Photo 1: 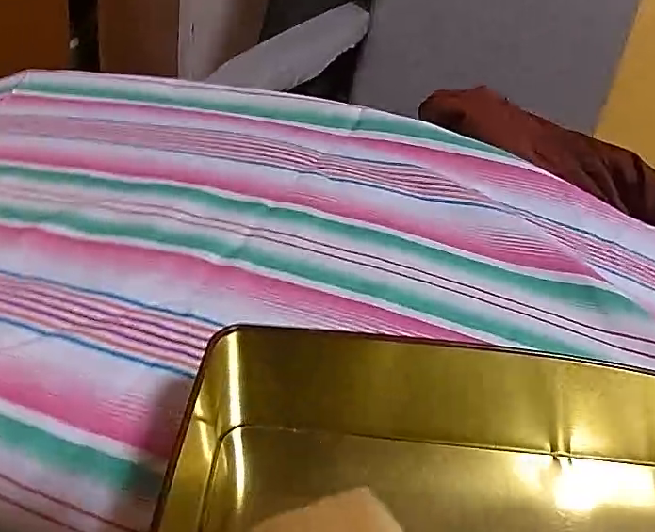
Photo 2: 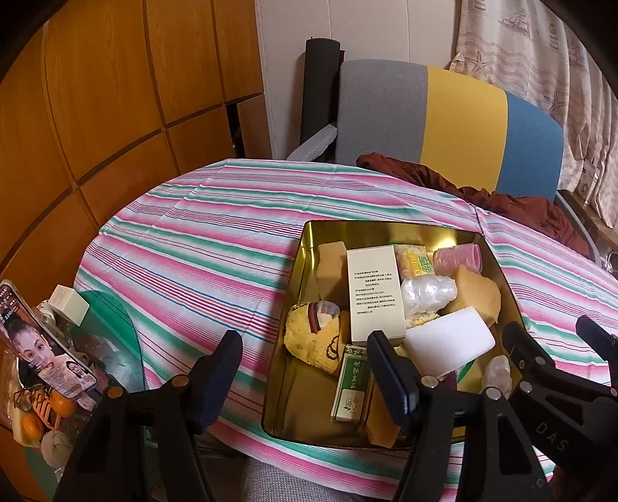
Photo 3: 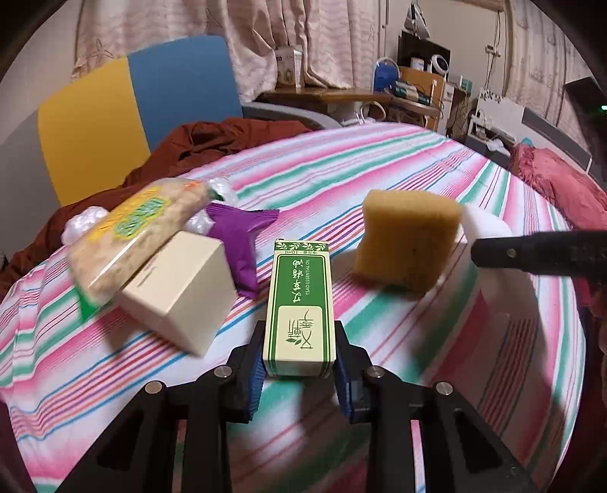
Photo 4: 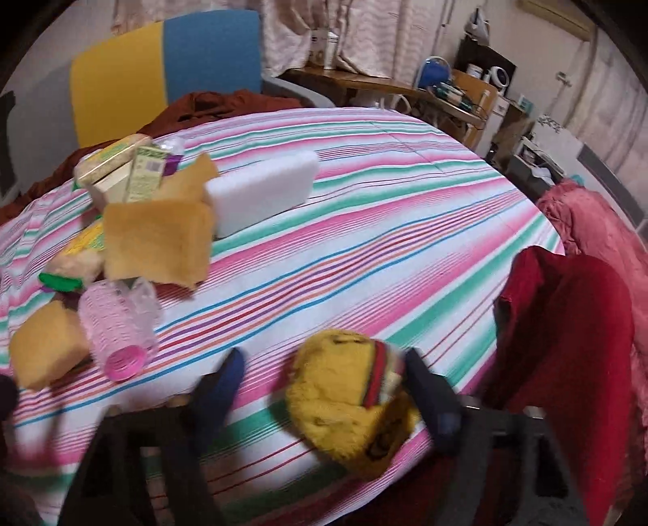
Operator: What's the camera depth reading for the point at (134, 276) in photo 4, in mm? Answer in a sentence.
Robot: It's roughly 142 millimetres from the lens.
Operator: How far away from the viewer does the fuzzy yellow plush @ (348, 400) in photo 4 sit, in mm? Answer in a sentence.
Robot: It's 107 millimetres away.
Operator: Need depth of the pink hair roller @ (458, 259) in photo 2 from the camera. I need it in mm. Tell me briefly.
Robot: 254 millimetres from the camera.
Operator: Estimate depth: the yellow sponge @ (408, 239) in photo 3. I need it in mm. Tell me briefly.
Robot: Roughly 123 millimetres from the viewpoint.
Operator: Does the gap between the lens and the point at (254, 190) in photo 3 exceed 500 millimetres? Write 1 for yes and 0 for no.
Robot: 0
